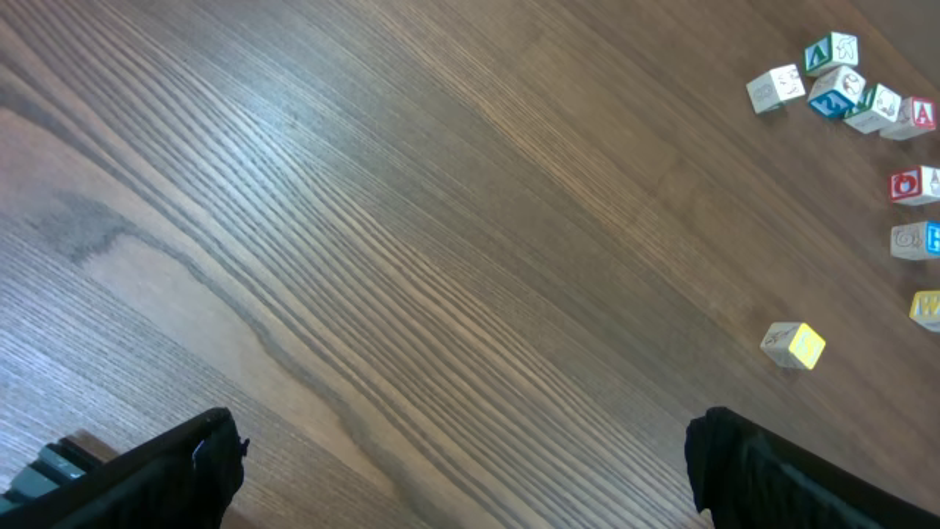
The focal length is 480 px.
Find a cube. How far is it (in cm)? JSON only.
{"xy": [795, 346], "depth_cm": 39.6}
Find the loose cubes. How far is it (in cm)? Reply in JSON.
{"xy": [837, 90], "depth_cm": 44.5}
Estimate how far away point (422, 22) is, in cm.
38.6
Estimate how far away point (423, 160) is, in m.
0.371
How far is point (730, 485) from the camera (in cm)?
8.5
